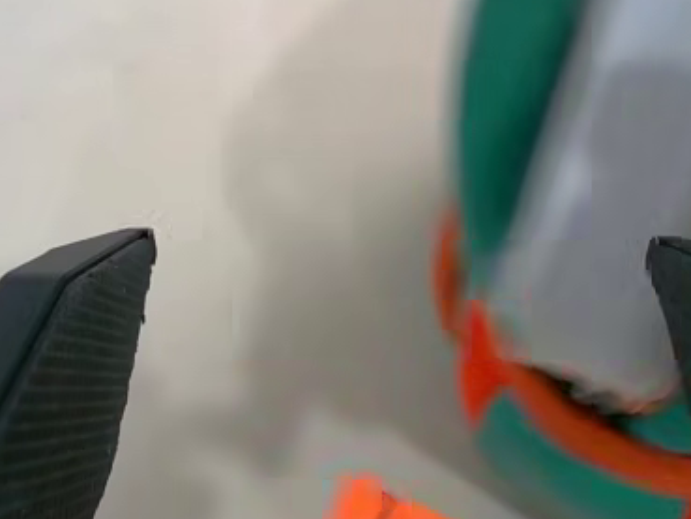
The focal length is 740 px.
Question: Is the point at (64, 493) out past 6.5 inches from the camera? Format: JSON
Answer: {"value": false}

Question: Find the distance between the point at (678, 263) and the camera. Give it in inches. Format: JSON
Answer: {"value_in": 4}

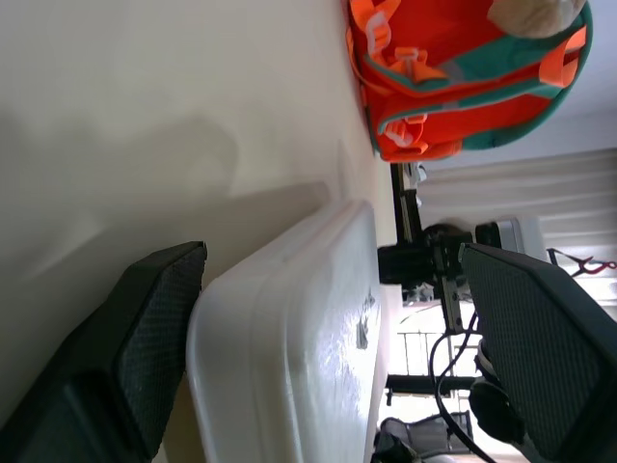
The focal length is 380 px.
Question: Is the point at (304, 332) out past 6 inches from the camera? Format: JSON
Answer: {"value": false}

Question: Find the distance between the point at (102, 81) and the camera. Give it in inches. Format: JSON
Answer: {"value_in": 3}

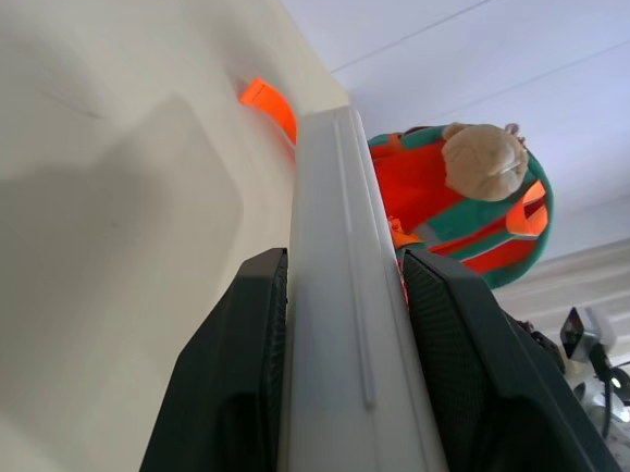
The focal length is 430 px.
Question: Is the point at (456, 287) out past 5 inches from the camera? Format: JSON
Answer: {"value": false}

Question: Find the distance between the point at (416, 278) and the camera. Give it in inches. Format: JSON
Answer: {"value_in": 4}

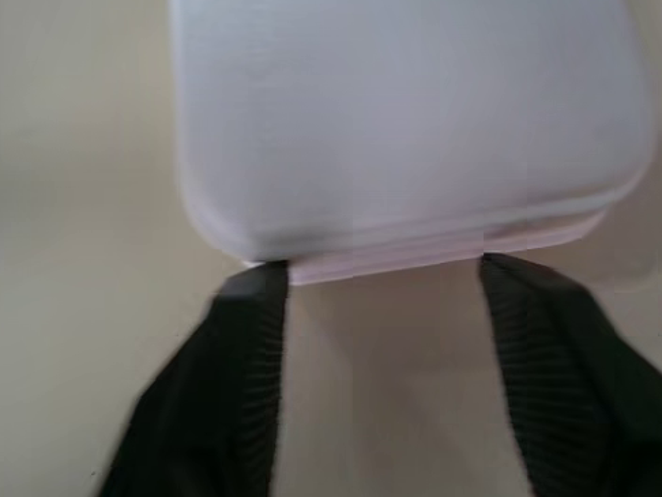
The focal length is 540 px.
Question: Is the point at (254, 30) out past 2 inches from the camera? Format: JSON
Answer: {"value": true}

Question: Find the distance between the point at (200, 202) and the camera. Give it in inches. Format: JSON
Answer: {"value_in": 3}

